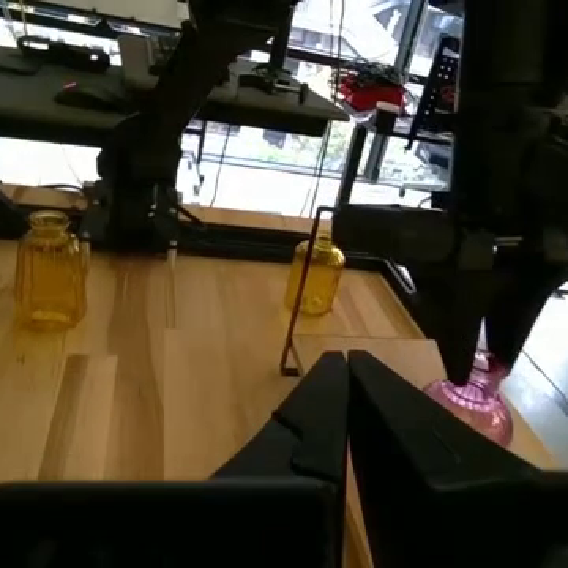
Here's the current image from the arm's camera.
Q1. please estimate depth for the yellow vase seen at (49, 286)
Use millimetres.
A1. Looks like 488 mm.

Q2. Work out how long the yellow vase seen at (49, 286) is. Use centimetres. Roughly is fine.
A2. 11 cm end to end.

